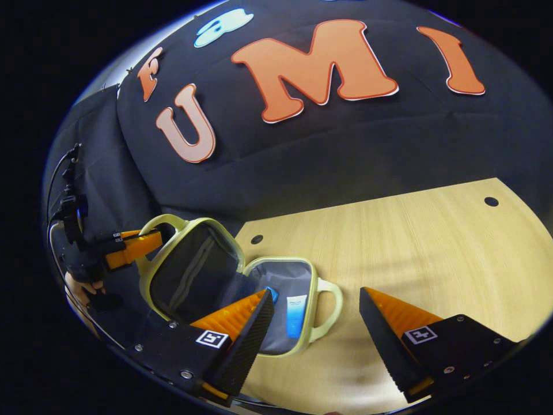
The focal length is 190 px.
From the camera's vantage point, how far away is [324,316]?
0.318m

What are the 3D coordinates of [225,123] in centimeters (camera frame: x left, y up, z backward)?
(16.4, 28.3, -49.8)

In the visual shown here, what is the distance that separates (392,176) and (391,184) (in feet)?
0.105

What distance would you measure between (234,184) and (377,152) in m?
0.492

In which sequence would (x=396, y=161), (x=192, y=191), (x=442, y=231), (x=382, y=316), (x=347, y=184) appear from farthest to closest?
(x=192, y=191) > (x=347, y=184) > (x=396, y=161) > (x=442, y=231) > (x=382, y=316)

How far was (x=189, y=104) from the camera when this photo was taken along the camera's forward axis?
18.42 inches

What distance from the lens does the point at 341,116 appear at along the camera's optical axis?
1.318ft

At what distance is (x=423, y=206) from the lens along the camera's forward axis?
1.421 feet

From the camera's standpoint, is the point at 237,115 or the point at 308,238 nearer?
the point at 237,115

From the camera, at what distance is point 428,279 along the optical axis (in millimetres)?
261

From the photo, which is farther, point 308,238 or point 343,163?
point 308,238

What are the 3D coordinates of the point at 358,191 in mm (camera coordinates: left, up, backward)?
(-262, 60, -560)

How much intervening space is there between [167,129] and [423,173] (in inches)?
35.38

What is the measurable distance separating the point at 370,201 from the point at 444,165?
29.6cm

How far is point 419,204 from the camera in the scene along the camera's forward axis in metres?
0.447

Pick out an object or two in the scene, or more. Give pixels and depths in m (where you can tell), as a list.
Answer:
- wooden table (413,259): 0.324 m
- blue bottle (272,290)
- small pale-yellow suitcase (312,305): 0.310 m

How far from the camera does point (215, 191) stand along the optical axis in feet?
2.352

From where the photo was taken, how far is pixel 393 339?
0.057 meters
